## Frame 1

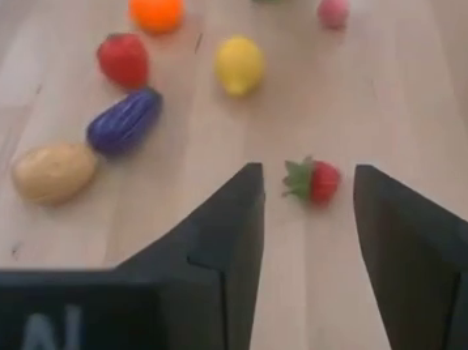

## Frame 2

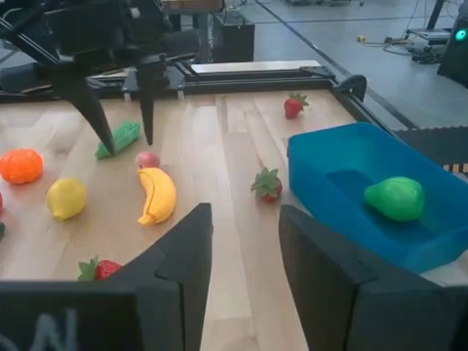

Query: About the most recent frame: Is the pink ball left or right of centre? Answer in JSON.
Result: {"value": "left"}
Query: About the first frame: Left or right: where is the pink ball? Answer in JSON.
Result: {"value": "right"}
